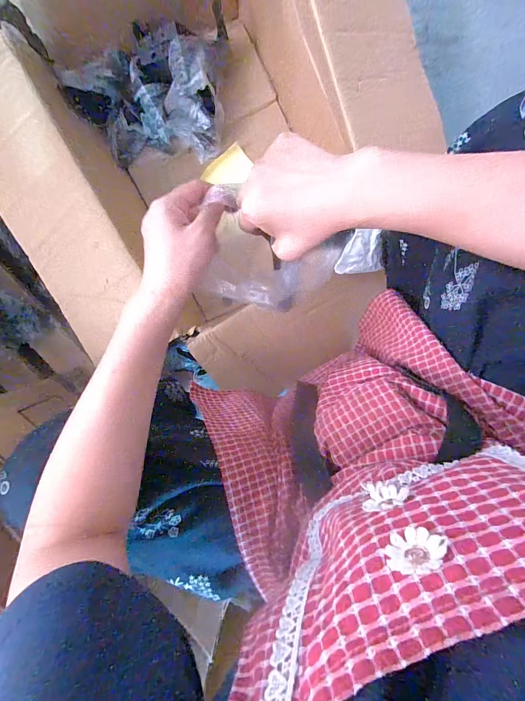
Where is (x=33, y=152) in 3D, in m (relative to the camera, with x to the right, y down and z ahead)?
(-0.355, -0.306, 0.483)

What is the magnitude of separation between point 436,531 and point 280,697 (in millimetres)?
104

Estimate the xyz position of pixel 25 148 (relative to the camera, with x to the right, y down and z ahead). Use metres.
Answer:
(-0.367, -0.313, 0.483)

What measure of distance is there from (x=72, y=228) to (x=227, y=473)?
1.495ft

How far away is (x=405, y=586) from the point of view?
0.466 ft

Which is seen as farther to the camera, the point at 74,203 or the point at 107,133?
the point at 107,133

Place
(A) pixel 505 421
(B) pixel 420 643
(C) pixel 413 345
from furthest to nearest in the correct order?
(C) pixel 413 345
(A) pixel 505 421
(B) pixel 420 643

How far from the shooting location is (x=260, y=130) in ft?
2.28

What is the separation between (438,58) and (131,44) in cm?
65.6

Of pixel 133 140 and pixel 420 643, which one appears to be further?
pixel 133 140

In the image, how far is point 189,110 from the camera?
23.69 inches

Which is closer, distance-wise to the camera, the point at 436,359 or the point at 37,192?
the point at 436,359

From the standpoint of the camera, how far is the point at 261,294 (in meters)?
0.31

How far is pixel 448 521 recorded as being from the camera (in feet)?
0.53

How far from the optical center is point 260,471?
0.35 metres

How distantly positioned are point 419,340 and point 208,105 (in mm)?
595

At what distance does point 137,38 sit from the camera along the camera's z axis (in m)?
0.58

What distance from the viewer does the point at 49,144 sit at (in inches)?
18.81

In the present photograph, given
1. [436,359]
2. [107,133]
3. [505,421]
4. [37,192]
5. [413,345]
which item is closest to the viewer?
[505,421]

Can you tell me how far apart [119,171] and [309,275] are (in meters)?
0.53

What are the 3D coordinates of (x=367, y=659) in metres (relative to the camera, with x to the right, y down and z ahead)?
(0.043, 0.126, 0.127)

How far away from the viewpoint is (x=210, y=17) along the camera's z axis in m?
0.59

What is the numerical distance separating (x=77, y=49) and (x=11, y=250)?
15.48 inches
